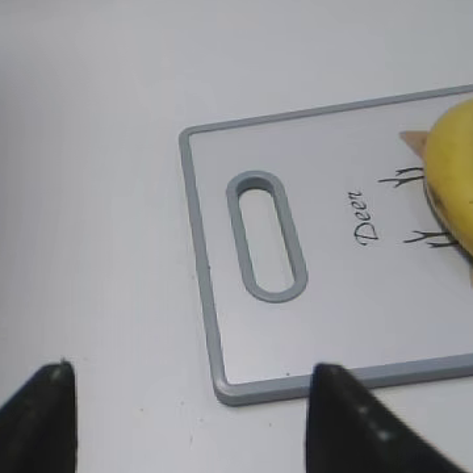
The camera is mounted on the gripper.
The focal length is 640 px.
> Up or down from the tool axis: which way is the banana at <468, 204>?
down
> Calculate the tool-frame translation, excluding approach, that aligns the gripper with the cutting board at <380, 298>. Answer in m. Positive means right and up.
+0.115, -0.093
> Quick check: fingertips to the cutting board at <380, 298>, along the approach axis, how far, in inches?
9.6
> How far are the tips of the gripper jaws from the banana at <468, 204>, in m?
0.316
